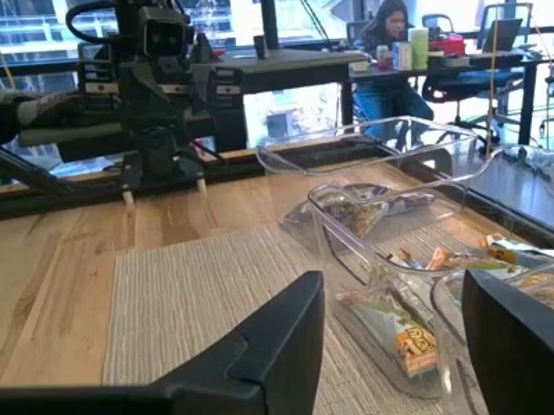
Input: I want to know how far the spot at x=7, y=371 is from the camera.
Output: about 38.1 cm
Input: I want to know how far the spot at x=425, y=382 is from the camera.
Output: about 29.1 cm
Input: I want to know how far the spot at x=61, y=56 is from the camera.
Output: about 343.0 cm
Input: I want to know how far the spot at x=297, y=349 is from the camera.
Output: about 7.7 cm
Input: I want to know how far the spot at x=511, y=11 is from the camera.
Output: about 309.8 cm
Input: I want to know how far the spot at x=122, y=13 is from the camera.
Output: about 57.3 cm
